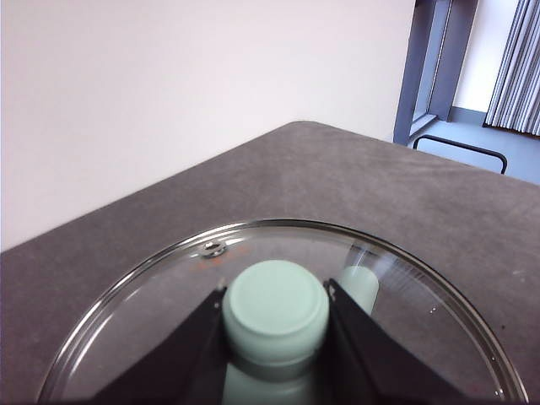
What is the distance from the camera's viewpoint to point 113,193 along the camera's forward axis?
0.592m

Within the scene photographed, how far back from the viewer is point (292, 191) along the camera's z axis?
63.3 cm

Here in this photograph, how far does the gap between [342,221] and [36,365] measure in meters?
0.402

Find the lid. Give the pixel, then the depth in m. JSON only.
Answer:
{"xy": [126, 311], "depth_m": 0.162}

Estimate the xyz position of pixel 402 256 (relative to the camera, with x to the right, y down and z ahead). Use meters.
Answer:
(0.058, 0.025, 0.175)

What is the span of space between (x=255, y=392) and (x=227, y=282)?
2.80 inches

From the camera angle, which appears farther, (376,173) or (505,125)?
(505,125)

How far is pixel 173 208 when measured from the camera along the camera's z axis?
1.906 ft

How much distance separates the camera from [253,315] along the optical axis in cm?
10.1

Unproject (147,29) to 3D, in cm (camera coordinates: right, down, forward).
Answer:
(-18.2, -24.5, 54.3)

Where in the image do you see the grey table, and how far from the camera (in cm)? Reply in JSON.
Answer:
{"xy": [355, 186], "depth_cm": 65.5}

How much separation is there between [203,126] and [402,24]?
80.2cm

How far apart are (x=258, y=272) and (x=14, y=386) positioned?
1.155ft

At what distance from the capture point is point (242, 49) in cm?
69.6

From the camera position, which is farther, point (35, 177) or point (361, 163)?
point (361, 163)

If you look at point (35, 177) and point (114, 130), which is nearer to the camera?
point (35, 177)

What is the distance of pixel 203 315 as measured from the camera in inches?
3.81

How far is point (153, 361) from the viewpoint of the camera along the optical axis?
0.078 m

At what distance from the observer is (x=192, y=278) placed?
0.563 ft
